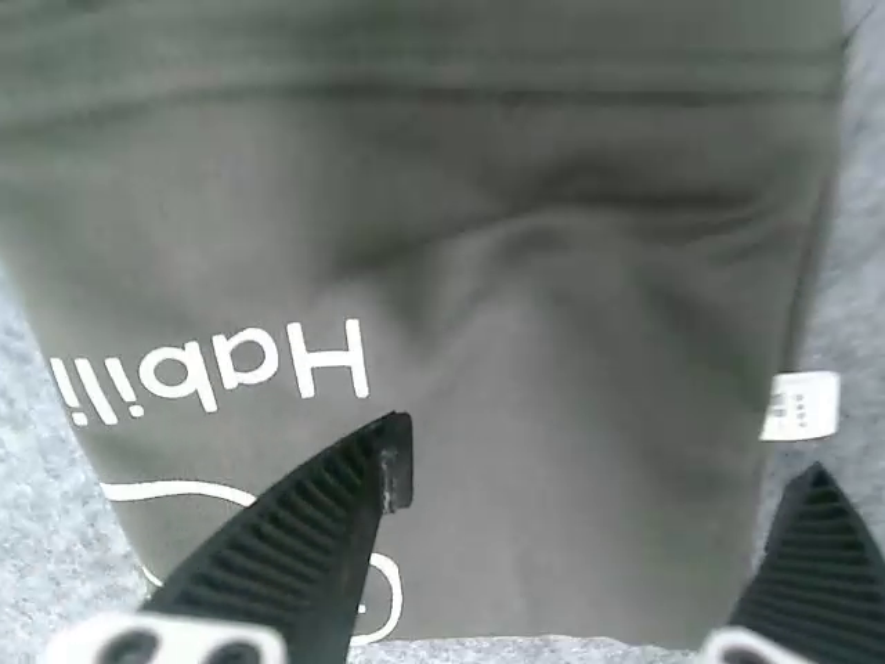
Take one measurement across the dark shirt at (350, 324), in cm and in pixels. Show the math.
Physical size ≈ 18.0 cm
Endpoints: (31, 324), (797, 324)
Size in the image = 797 − 31 = 766 px
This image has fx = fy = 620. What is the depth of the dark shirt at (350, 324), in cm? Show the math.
Distance = focal length × physical size ÷ size in the image = 620 × 18.0 ÷ 766 = 14.6 cm
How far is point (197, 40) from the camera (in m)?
0.124
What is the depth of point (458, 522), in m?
0.161
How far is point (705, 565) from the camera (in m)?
0.162
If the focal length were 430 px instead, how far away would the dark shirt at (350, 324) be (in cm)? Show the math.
Distance = focal length × physical size ÷ size in the image = 430 × 18.0 ÷ 766 = 10.1 cm
